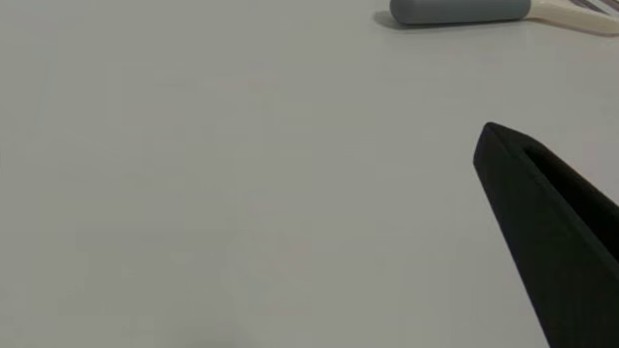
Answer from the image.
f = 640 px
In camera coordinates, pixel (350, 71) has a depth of 366 mm.
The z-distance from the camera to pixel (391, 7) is 401 mm.
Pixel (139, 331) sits 219 mm from the camera.
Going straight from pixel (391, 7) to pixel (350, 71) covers 62 mm.
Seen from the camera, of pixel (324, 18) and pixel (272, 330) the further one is pixel (324, 18).
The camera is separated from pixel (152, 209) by 265 mm.
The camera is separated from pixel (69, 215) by 256 mm.
